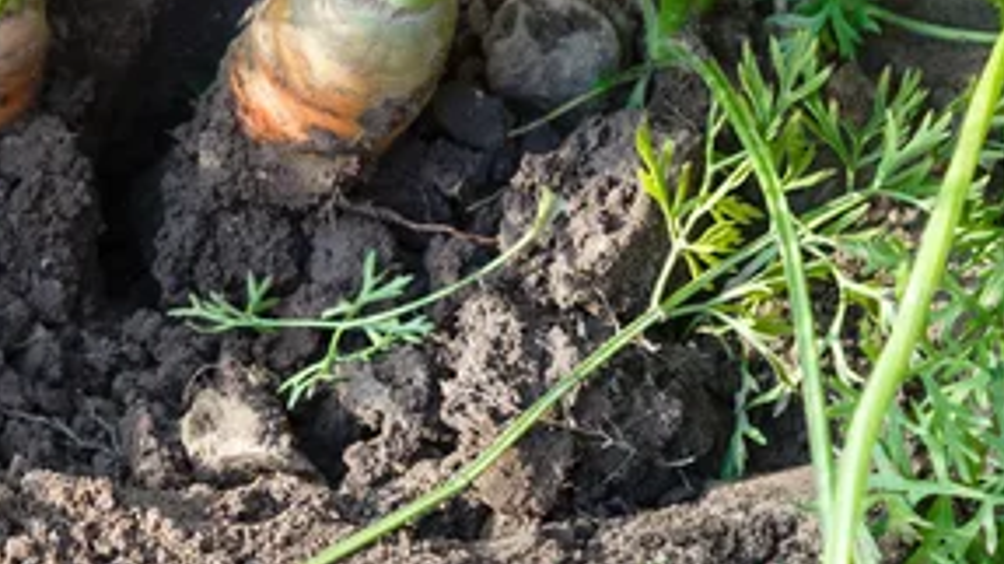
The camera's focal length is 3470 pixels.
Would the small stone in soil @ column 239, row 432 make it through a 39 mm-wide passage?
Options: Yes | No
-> Yes
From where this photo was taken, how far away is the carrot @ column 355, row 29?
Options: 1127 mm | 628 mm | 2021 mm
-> 628 mm
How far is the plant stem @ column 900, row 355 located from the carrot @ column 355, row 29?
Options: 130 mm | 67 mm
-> 130 mm
